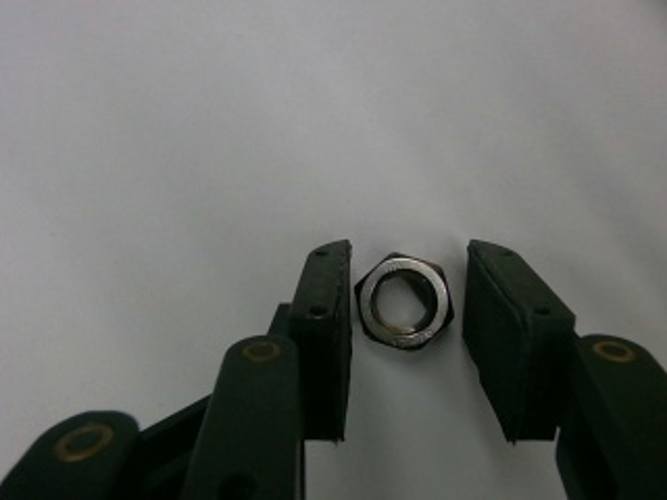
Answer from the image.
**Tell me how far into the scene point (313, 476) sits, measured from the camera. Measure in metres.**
0.112 metres

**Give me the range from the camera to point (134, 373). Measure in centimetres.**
12.0 centimetres

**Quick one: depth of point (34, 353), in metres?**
0.123 metres

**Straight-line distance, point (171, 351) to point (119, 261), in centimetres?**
2.7 centimetres

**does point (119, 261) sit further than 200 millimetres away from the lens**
No

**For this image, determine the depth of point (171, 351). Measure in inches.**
4.7 inches

